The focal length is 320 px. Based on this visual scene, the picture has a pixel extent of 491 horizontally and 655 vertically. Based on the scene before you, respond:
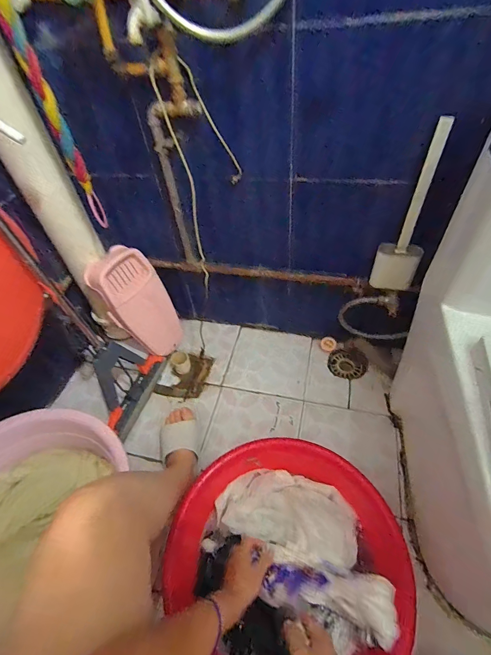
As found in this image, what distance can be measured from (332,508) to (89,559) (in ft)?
1.602

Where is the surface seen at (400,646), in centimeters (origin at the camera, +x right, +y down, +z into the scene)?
(23.3, 48.0, 48.4)

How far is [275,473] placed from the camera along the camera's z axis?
2.334 feet

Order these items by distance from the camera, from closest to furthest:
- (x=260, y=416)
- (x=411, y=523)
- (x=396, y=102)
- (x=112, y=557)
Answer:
(x=112, y=557) < (x=396, y=102) < (x=411, y=523) < (x=260, y=416)

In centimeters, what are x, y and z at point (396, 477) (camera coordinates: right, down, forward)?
(36.0, 35.7, 76.8)

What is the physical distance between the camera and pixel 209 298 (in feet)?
3.401

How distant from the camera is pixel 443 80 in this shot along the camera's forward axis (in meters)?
0.546

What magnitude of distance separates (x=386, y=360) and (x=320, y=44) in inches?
28.63

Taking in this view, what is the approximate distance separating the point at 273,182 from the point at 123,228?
46.4 cm

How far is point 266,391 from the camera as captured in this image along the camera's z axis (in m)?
0.959

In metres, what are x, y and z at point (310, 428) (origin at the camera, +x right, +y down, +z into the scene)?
(0.173, 0.268, 0.856)

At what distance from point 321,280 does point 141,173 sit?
1.821ft

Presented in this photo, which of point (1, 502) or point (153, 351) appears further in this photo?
point (153, 351)

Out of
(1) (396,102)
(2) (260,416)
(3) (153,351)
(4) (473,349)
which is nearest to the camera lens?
(4) (473,349)

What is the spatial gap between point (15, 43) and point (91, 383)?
80.4 cm

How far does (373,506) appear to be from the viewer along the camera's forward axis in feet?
1.997

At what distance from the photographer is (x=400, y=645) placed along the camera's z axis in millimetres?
485

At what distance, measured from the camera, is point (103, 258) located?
0.867m

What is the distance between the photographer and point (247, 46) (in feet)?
1.810

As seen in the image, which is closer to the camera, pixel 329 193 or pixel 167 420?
pixel 329 193

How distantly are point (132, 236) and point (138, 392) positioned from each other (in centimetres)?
45.5

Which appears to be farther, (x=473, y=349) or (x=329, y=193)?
(x=329, y=193)

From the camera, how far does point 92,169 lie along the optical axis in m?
0.813
